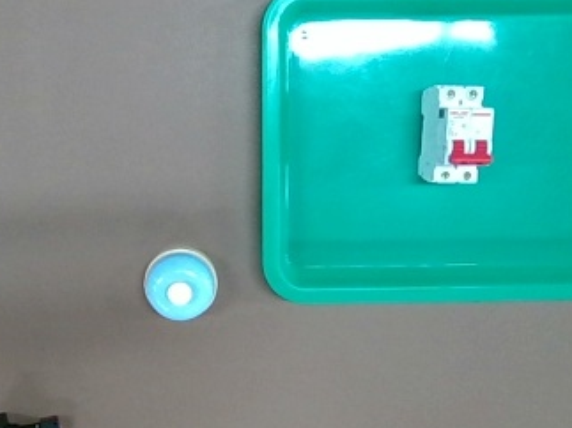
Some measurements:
the green tray seen at x=448, y=232 distance from viewpoint: 62cm
distance from camera to the spot at x=291, y=319: 62cm
depth reading for the spot at x=402, y=393: 64cm
the spot at x=432, y=296 observed depth: 61cm
the spot at x=337, y=160 range from camera: 60cm
